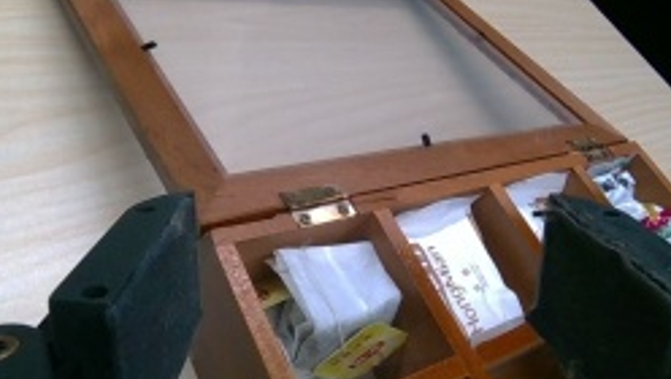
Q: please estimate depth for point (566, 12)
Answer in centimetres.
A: 54.9 cm
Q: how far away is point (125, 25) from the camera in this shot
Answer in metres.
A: 0.241 m
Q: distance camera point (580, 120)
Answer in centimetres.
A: 33.1 cm
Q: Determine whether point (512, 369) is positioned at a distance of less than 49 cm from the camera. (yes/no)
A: Yes
